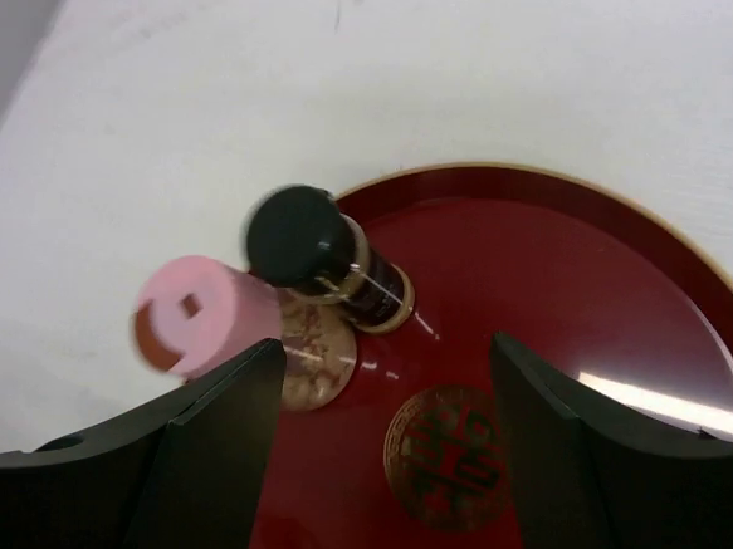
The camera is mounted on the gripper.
<question>sideways offset the pink-capped jar at x=200, y=317 vs gripper</question>
<answer>About 6.9 cm left.</answer>
<question>Is the pink-capped jar at x=200, y=317 still farther away than 5 cm along the line the tool tip is pointing? Reply YES or NO.</question>
<answer>NO.</answer>
